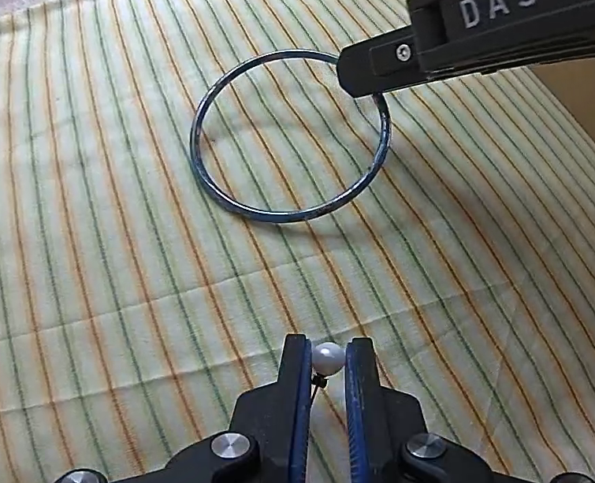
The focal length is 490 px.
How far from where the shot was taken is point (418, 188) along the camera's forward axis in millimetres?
171

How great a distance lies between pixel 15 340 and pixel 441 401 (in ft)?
0.420

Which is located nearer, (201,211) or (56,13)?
(201,211)

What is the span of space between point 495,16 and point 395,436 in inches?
3.15

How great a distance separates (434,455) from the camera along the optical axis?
7.6 centimetres

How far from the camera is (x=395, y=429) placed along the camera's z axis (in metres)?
0.087

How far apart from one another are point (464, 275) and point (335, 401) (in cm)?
6.1

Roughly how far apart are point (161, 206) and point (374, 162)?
7.5 cm

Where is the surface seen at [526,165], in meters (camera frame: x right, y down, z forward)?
(0.095, -0.031, 0.185)

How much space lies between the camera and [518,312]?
0.491ft

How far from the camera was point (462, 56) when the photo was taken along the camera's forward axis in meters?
0.086

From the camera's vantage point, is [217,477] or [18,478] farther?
[18,478]

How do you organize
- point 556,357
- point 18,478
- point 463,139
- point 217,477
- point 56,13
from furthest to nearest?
point 56,13, point 463,139, point 556,357, point 18,478, point 217,477

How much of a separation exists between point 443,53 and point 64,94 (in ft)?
0.515

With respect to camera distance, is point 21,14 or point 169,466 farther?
point 21,14

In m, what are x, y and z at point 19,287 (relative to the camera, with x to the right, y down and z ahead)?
(-0.088, 0.015, 0.136)

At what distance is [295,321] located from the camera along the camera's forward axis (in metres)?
0.141

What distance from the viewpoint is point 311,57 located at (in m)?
0.199

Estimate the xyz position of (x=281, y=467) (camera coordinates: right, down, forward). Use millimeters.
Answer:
(-3, 38, 75)

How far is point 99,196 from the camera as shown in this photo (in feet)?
0.511

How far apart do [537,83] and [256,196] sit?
0.528 feet

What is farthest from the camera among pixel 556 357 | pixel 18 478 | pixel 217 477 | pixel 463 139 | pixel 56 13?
pixel 56 13

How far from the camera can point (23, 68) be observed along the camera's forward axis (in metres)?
0.186
